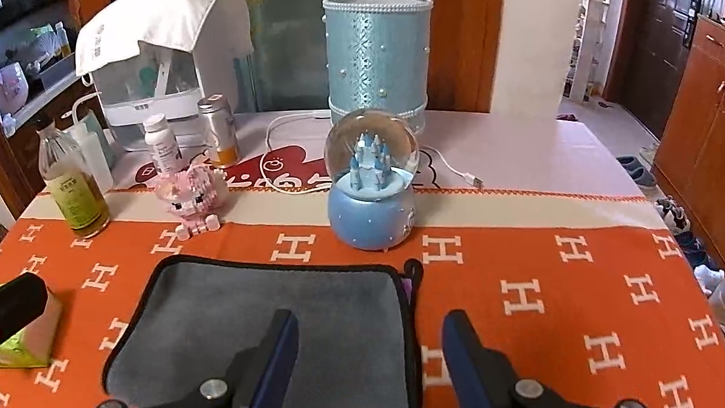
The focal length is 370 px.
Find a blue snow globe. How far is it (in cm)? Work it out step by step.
Location: (369, 149)
Edge pixels: (371, 109), (371, 250)
Apparent size = 250 - 109 = 141 px
Actual size ≈ 15.2 cm
Depth = focal length * actual size / apparent size = 370 * 15.2 / 141 = 39.9 cm
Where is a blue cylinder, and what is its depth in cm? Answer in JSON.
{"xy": [376, 35], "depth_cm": 37.4}
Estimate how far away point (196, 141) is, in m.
0.60
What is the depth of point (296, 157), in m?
0.57
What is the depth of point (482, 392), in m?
0.08
